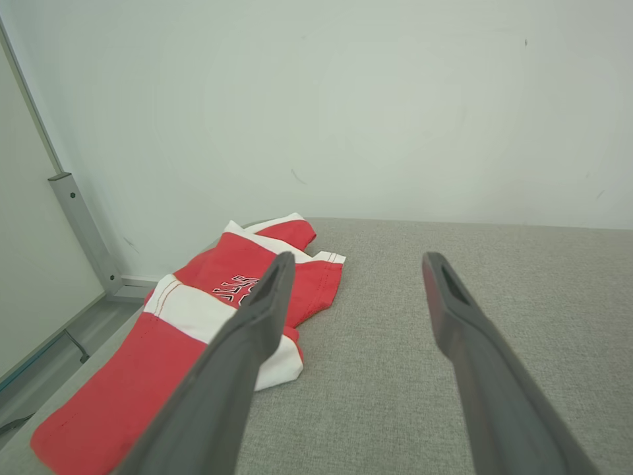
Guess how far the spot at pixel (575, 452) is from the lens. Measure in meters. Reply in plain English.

The spot at pixel (575, 452) appears at a camera distance of 0.047 meters.

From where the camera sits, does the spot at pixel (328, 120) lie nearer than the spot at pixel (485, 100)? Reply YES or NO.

NO

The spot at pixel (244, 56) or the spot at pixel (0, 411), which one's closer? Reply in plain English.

Weighing the spot at pixel (0, 411) against the spot at pixel (244, 56) for camera distance, the nearer is the spot at pixel (244, 56).

